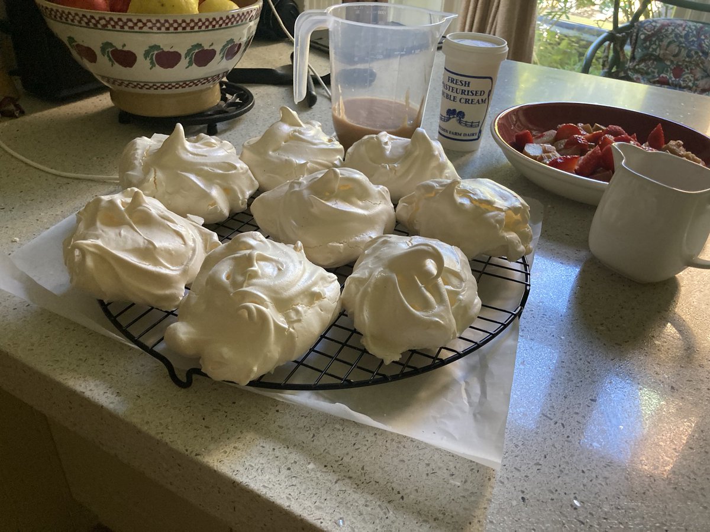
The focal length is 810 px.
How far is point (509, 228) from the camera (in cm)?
71.4
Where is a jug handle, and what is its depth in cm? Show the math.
Pixel: (304, 46)
Edges: (294, 100), (312, 9)
Size in the image = sqrt((312 - 294)**2 + (100 - 9)**2) = 93 px
True size ~ 9.8 cm
Depth = focal length * true size / size in the image = 810 * 9.8 / 93 = 85.4 cm
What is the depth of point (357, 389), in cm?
61.6
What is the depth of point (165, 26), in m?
0.818
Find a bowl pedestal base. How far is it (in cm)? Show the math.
Pixel: (167, 101)
Edges: (114, 104), (219, 99)
Size in the image = sqrt((219 - 114)**2 + (104 - 99)**2) = 105 px
True size ~ 11.7 cm
Depth = focal length * true size / size in the image = 810 * 11.7 / 105 = 90.3 cm
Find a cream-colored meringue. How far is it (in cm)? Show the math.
Pixel: (253, 308)
Edges: (175, 350), (324, 271)
Size in the image = sqrt((324 - 175)**2 + (350 - 271)**2) = 169 px
True size ~ 12.6 cm
Depth = focal length * true size / size in the image = 810 * 12.6 / 169 = 60.4 cm
